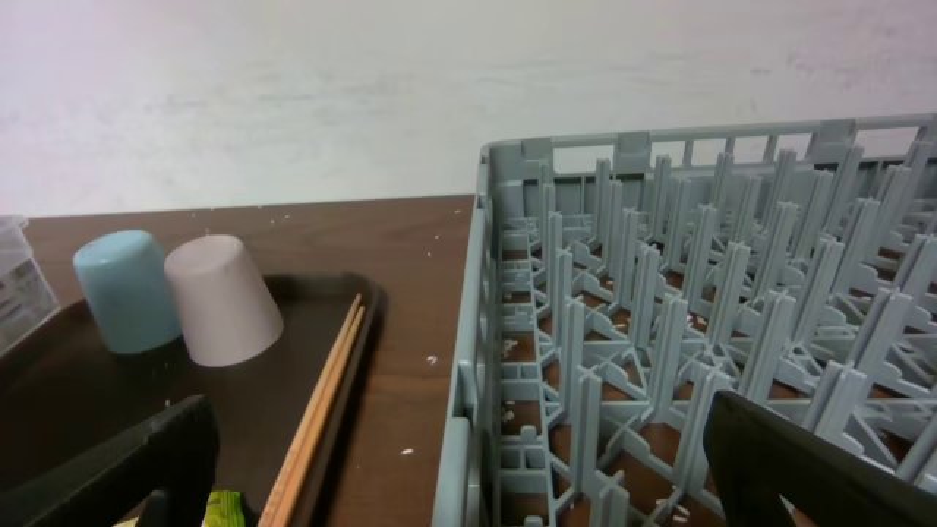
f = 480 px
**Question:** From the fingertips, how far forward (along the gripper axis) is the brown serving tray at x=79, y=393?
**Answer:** About 21cm

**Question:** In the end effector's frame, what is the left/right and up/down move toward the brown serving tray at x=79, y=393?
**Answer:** Left 29cm, down 17cm

